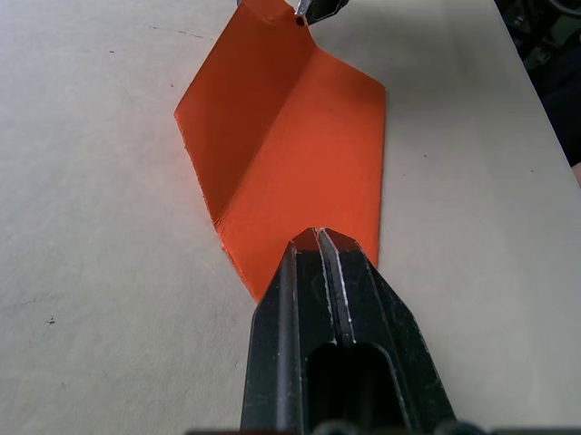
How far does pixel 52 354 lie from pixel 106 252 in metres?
0.026

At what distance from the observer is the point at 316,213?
0.112m

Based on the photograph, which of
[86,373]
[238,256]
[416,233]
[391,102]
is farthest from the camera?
[391,102]

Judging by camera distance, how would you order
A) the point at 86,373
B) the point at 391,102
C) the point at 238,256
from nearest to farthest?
the point at 86,373, the point at 238,256, the point at 391,102

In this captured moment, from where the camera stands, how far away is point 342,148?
0.130 meters

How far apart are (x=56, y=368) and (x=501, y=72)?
0.782ft

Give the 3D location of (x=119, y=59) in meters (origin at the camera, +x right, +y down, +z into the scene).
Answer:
(-0.061, -0.056, 0.126)

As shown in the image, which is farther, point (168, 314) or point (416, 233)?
point (416, 233)

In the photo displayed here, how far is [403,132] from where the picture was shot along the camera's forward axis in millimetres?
150

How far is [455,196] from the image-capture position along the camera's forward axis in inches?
5.34

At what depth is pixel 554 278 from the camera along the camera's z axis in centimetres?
12.1

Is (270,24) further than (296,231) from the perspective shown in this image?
Yes

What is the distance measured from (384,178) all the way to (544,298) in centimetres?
6.6

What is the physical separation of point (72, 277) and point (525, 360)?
124 millimetres

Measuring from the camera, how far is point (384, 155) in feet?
0.459

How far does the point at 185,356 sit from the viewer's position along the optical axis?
0.083 meters

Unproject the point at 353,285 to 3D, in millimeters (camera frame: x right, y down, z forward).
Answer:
(12, 13, 67)

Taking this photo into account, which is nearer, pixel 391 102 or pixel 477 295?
pixel 477 295

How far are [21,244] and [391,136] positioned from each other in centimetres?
13.0

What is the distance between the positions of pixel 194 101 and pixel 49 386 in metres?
0.085

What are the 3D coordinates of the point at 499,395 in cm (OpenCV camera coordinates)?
(5.5, 4.7, 9.3)

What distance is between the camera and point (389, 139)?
5.75 inches

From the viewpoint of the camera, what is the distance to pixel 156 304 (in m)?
0.088
